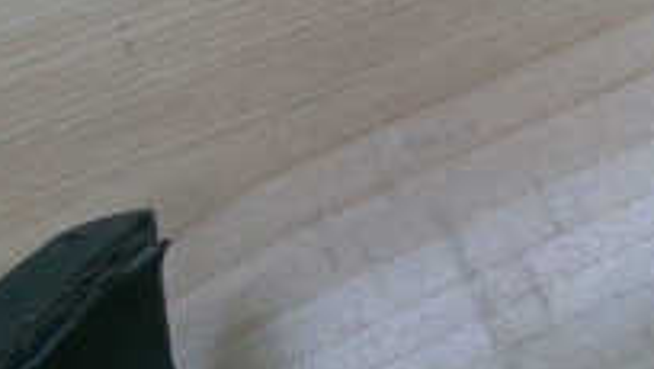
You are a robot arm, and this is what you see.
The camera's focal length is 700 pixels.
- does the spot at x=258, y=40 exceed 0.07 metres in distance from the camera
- yep
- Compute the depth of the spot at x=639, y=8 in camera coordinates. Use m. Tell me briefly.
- It's 0.122 metres away.
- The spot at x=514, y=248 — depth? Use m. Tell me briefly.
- Maybe 0.108 metres.
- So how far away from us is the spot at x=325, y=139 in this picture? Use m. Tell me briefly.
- It's about 0.123 metres away.
